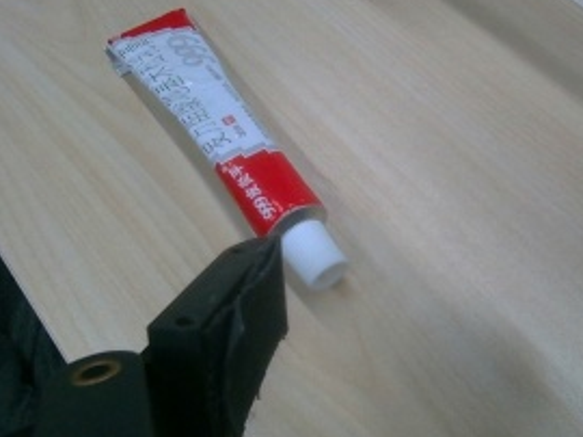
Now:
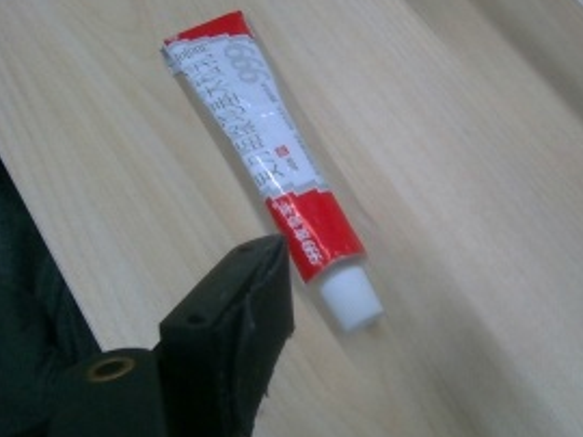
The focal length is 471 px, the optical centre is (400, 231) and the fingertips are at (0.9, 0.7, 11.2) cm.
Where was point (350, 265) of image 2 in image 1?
[307, 217]
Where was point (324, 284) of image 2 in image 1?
[280, 238]
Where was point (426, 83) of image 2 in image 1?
[374, 53]
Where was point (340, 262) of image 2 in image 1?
[294, 214]
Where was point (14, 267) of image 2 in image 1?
out of view
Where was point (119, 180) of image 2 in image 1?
[69, 177]
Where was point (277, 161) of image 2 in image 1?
[224, 129]
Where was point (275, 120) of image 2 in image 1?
[220, 94]
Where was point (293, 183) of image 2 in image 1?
[242, 147]
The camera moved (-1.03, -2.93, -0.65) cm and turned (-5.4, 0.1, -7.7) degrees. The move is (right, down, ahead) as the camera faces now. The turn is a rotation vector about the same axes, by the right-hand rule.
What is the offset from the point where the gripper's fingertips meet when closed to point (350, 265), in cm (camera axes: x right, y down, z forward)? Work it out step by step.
Match in image 1: (307, 217)
Lens distortion: small
With the camera's turn undone = (307, 217) rotated by (5.4, -0.1, 7.7) degrees = (311, 160)
Parallax in y = 160 - 265 = -105 px
Pixels from centre = 160 - 231 = -71 px
Depth = (focal length · move down - pixels from centre · move ahead) / parallax = (471 · (-2.93) - (-71) · (-0.65)) / (-105) = (-1380.03 - 46.15) / (-105) = -1426.18 / (-105) = 13.6 cm
Right of the camera = (x - centre x) · depth / focal length = (350 - 400) · 13.6 / 471 = -1.4 cm
Down from the camera = (y - centre y) · depth / focal length = (265 - 231) · 13.6 / 471 = 1.0 cm
From the fingertips = (right, down, depth) - fingertips = (-1.4, 1.0, 13.6) - (0.9, 0.7, 11.2) = (-2.3, 0.3, 2.4) cm
Between the fingers? no
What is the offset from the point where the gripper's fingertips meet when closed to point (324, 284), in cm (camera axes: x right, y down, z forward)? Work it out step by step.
Match in image 1: (280, 238)
Lens distortion: small
With the camera's turn undone = (280, 238) rotated by (5.4, -0.1, 7.7) degrees = (282, 177)
Parallax in y = 177 - 284 = -107 px
Pixels from centre = 177 - 231 = -54 px
Depth = (focal length · move down - pixels from centre · move ahead) / parallax = (471 · (-2.93) - (-54) · (-0.65)) / (-107) = (-1380.03 - 35.1) / (-107) = -1415.13 / (-107) = 13.2 cm
Right of the camera = (x - centre x) · depth / focal length = (324 - 400) · 13.2 / 471 = -2.1 cm
Down from the camera = (y - centre y) · depth / focal length = (284 - 231) · 13.2 / 471 = 1.5 cm
From the fingertips = (right, down, depth) - fingertips = (-2.1, 1.5, 13.2) - (0.9, 0.7, 11.2) = (-3.0, 0.8, 2.0) cm
Between the fingers? no
